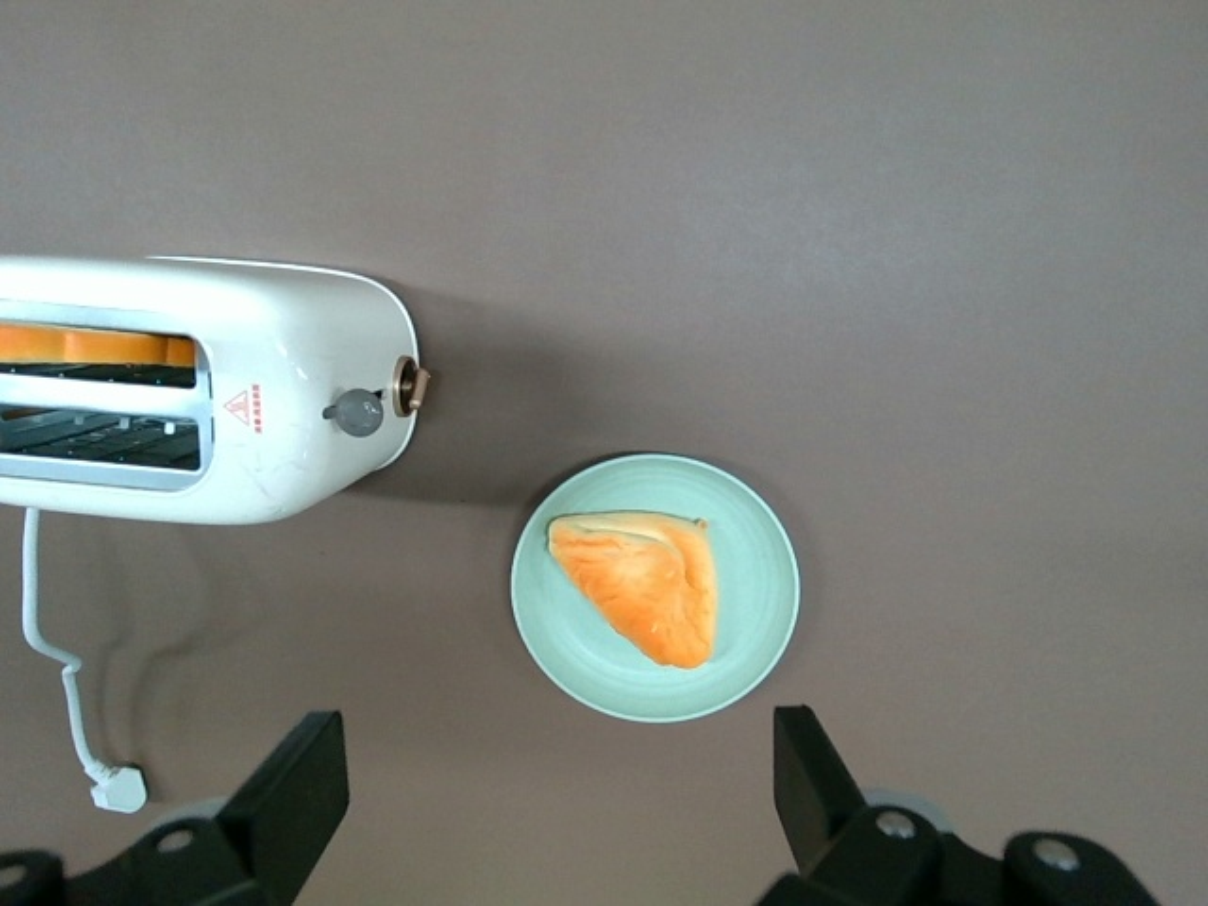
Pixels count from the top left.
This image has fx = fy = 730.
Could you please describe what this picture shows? A robot gripper's two black fingers reach in over a grey-brown surface holding a white toaster with something orange in one slot and a mint-green plate with a piece of golden bread on it.
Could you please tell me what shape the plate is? Round
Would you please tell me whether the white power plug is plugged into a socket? No, the plug is lying loose on the surface.
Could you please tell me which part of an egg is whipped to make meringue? The egg white
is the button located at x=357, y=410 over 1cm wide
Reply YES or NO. YES
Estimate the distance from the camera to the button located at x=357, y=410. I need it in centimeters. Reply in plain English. That's 36cm.
